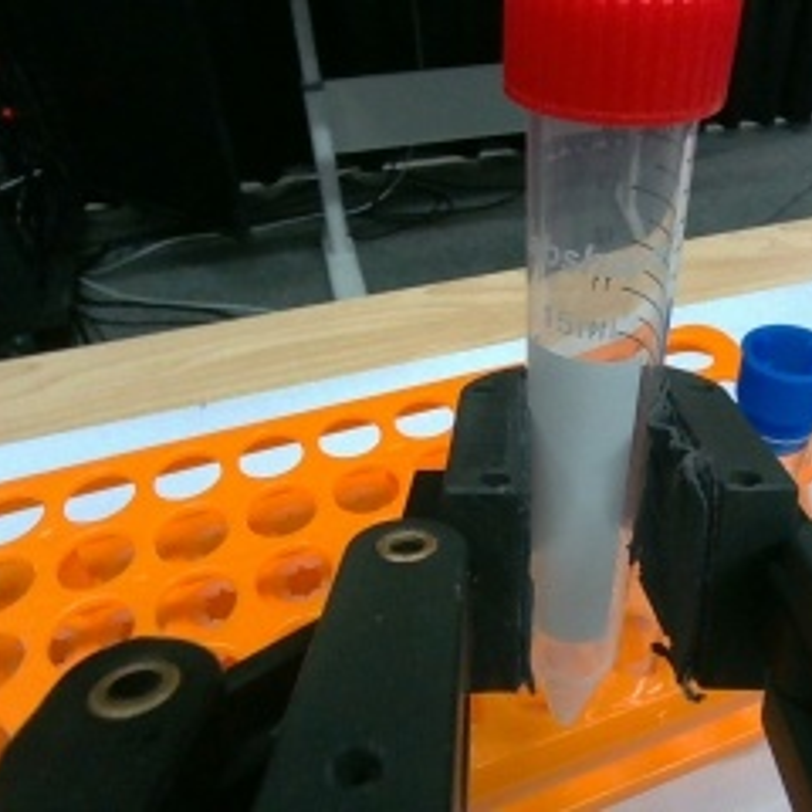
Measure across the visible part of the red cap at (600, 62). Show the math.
Physical size: about 1.8 cm
Opposite edges: (505, 62), (729, 62)
Size in the image = 729 - 505 = 224 px
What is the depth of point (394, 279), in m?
1.628
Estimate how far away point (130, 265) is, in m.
1.699
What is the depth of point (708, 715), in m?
0.161
